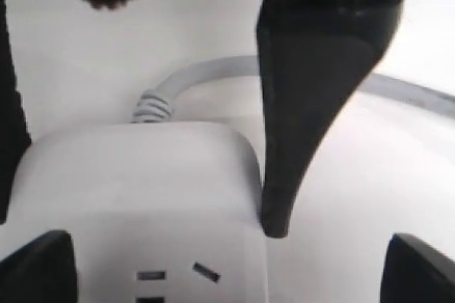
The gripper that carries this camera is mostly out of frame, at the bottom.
Q: Along the gripper's pointing direction, how far is the fingertip plane from the power strip near (152, 194)? (in millimeters)
A: About 27 millimetres.
Q: Where does the power strip near (152, 194) sit laterally compared with the fingertips? (in millimeters)
A: Best guess: 20 millimetres left.
